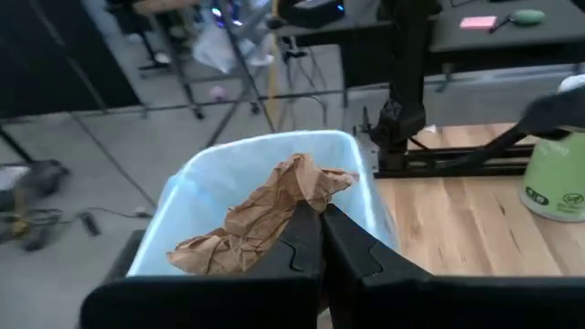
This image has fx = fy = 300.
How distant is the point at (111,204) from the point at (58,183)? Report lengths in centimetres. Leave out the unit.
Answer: 72.4
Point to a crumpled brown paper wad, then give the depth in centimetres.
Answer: (260,224), 11.7 cm
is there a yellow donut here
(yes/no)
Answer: No.
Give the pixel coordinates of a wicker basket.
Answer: Wicker basket not visible.
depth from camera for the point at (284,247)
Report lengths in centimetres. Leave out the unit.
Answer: 7.0
